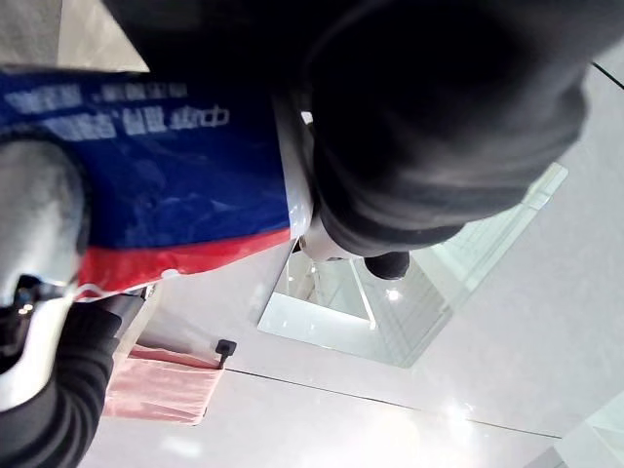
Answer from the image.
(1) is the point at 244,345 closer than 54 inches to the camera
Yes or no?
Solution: Yes
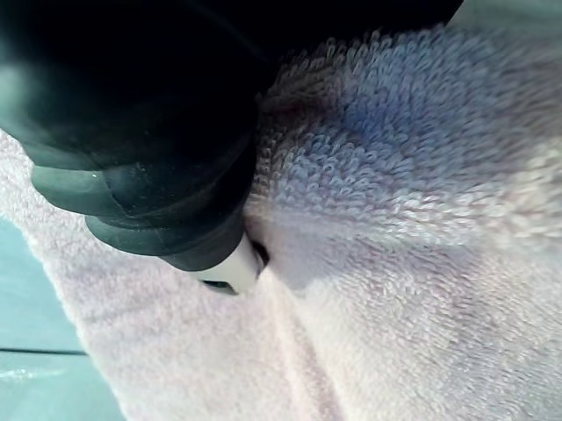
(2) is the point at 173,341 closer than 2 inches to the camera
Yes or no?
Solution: No
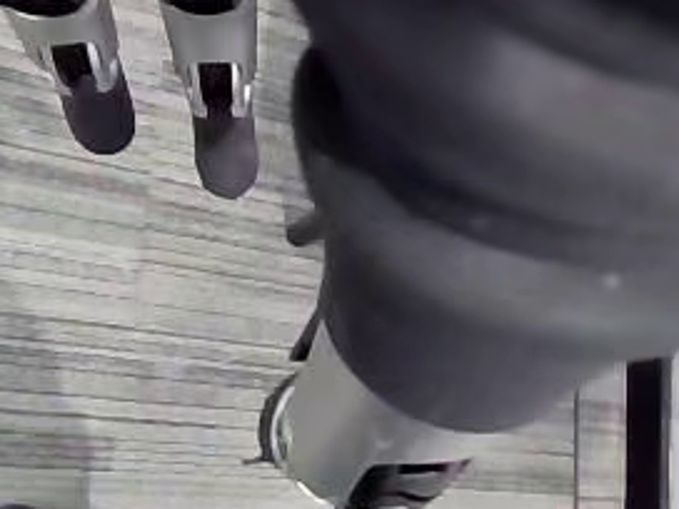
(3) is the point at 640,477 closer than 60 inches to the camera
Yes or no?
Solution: Yes
